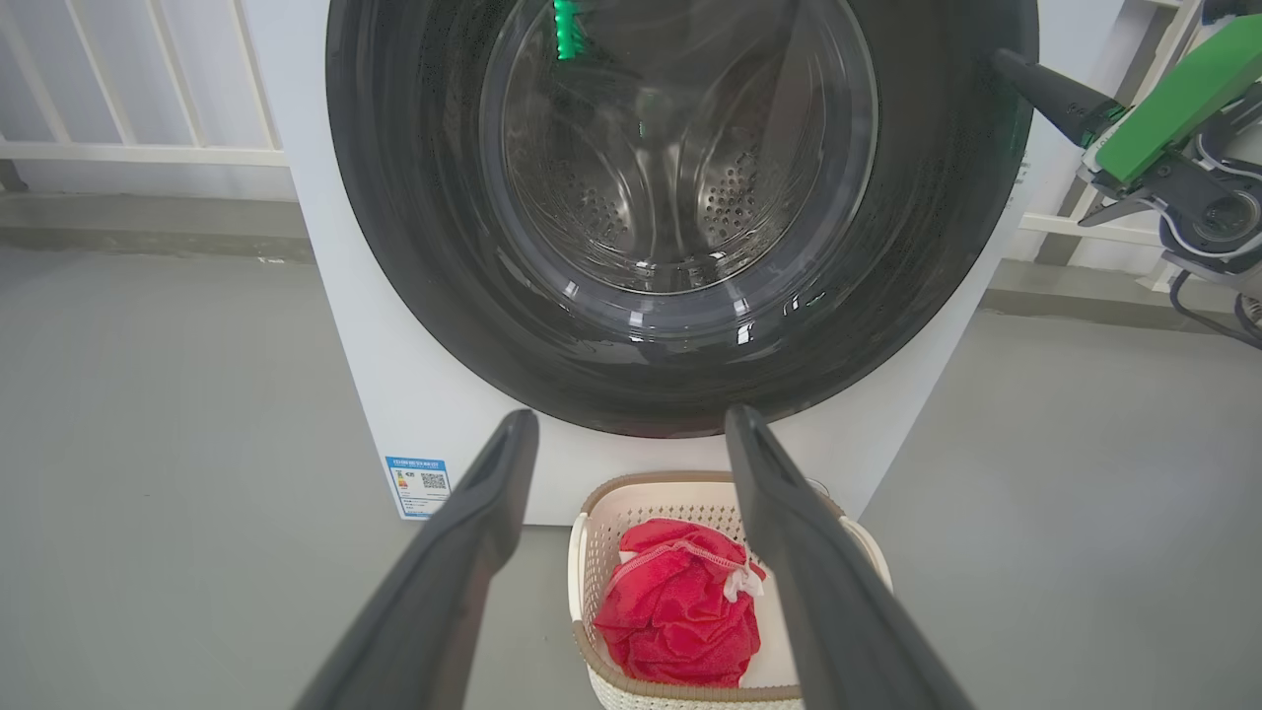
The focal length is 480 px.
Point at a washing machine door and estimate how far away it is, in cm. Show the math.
Position in the image: (413, 247)
Endpoints: (357, 219), (997, 219)
Size in the image = 997 - 357 = 640 px
Actual size ≈ 46.0 cm
Depth = focal length * actual size / size in the image = 480 * 46.0 / 640 = 34.5 cm
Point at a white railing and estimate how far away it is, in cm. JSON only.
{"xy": [128, 154], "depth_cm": 106.1}
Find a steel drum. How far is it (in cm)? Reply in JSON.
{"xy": [679, 187], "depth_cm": 40.3}
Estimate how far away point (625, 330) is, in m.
0.451
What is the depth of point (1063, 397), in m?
0.936
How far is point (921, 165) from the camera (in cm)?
33.2
